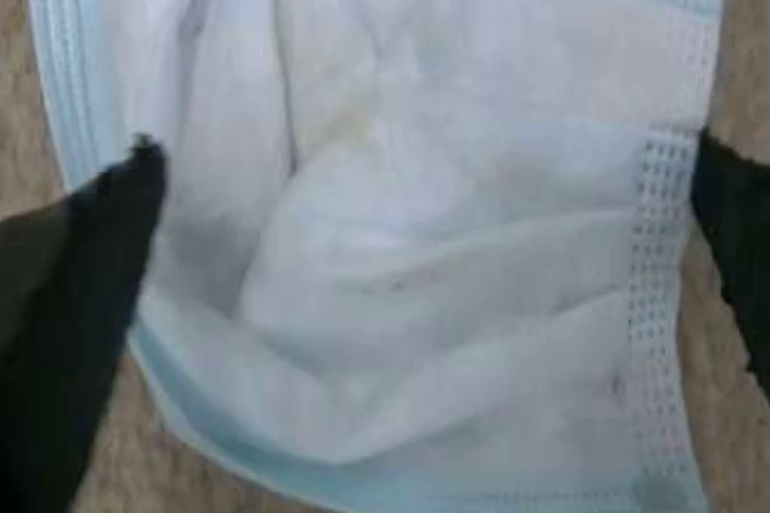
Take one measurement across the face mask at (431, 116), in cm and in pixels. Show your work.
Physical size ≈ 11.4 cm
Edge pixels: (49, 108), (701, 123)
Size in the image = √((701 − 49)² + (123 − 108)²) = 652 px
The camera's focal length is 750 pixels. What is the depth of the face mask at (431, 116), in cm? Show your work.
Distance = focal length × physical size ÷ size in the image = 750 × 11.4 ÷ 652 = 13.1 cm
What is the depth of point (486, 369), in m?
0.120
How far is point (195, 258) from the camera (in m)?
0.131
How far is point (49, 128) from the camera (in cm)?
14.4
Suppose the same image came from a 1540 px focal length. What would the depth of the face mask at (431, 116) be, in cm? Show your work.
Distance = focal length × physical size ÷ size in the image = 1540 × 11.4 ÷ 652 = 26.9 cm
